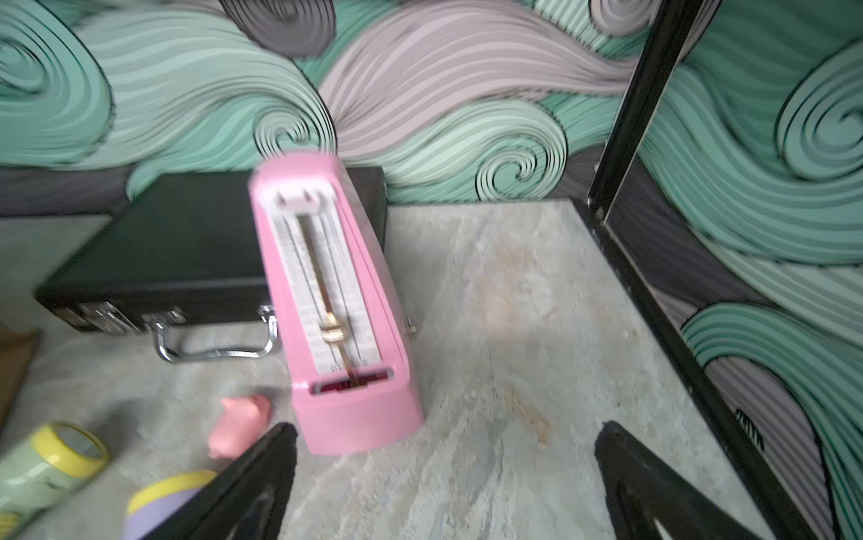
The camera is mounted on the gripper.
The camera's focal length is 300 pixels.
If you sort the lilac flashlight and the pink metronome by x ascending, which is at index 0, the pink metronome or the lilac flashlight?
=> the lilac flashlight
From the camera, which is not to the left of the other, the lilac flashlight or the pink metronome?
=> the pink metronome
